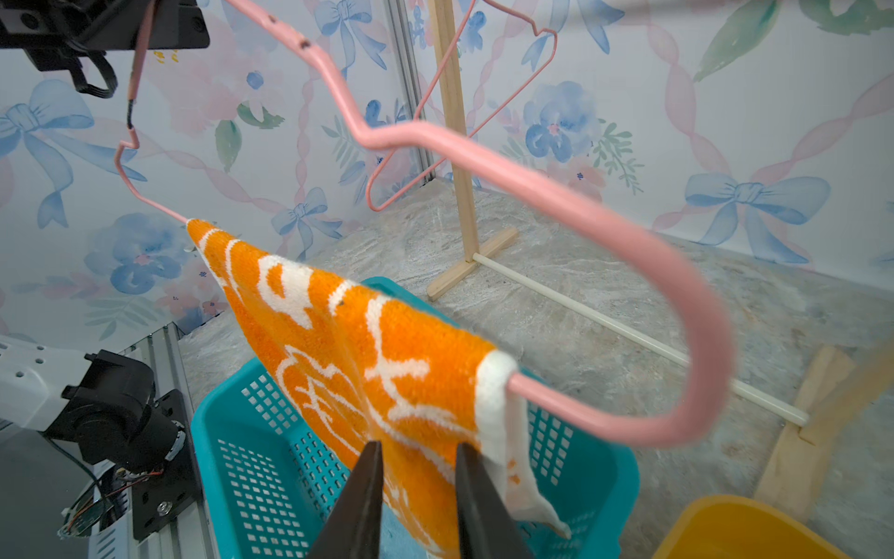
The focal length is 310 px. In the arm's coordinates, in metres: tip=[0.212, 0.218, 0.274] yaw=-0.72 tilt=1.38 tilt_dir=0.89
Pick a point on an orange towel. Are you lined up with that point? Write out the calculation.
Orange towel: at (380, 373)
Going straight down, the gripper lands at: (432, 464)
Error right in the image ≈ -0.015 m
Error up in the image ≈ 0.020 m
Image right, in the arm's axes = (cos(yaw), sin(yaw)) = (cos(-0.72), sin(-0.72)) = (0.752, -0.659)
Image up, in the arm's axes = (-sin(yaw), cos(yaw)) = (0.659, 0.752)
Move = error right × image right + error up × image up = -0.015 × (0.752, -0.659) + 0.020 × (0.659, 0.752) = (0.002, 0.025) m
New position = tip + move = (0.212, 0.218) + (0.002, 0.025) = (0.214, 0.243) m
Distance to move = √(0.002² + 0.025²) = 0.025 m
Lined up (within 0.02 m)? 0.025 ≥ 0.02, so no
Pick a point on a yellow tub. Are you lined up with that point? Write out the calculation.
Yellow tub: at (728, 527)
Going straight down, the gripper lands at: (432, 464)
Error right in the image ≈ 0.186 m
Error up in the image ≈ 0.040 m (as if seen from straight overhead; perspective puts the point's pixel below the landing spot)
Image right, in the arm's axes = (cos(yaw), sin(yaw)) = (cos(-0.72), sin(-0.72)) = (0.752, -0.659)
Image up, in the arm's axes = (-sin(yaw), cos(yaw)) = (0.659, 0.752)
Move = error right × image right + error up × image up = 0.186 × (0.752, -0.659) + 0.040 × (0.659, 0.752) = (0.166, -0.092) m
New position = tip + move = (0.212, 0.218) + (0.166, -0.092) = (0.378, 0.126) m
Distance to move = √(0.166² + (-0.092)²) = 0.190 m
Lined up (within 0.02 m)? 0.190 ≥ 0.02, so no
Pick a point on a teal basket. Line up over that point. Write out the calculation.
Teal basket: at (274, 476)
Going straight down, the gripper lands at: (432, 464)
Error right in the image ≈ -0.227 m
Error up in the image ≈ 0.109 m (as if seen from straight overhead; perspective puts the point's pixel below the landing spot)
Image right, in the arm's axes = (cos(yaw), sin(yaw)) = (cos(-0.72), sin(-0.72)) = (0.752, -0.659)
Image up, in the arm's axes = (-sin(yaw), cos(yaw)) = (0.659, 0.752)
Move = error right × image right + error up × image up = -0.227 × (0.752, -0.659) + 0.109 × (0.659, 0.752) = (-0.099, 0.232) m
New position = tip + move = (0.212, 0.218) + (-0.099, 0.232) = (0.113, 0.450) m
Distance to move = √((-0.099)² + 0.232²) = 0.252 m
Lined up before the move (within 0.02 m)? 0.252 ≥ 0.02, so no
